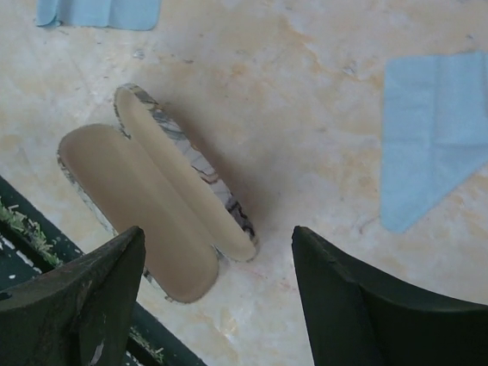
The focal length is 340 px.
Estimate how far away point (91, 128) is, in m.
0.264
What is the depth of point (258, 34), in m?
0.266
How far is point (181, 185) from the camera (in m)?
0.261
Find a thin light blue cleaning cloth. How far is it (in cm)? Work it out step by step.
Location: (117, 3)
Opposite edges: (37, 3), (160, 3)
Span in pixels = 160 − 37 = 123 px
Real span ≈ 10.6 cm
Depth = focal length × real span ÷ span in pixels = 340 × 10.6 ÷ 123 = 29.3 cm
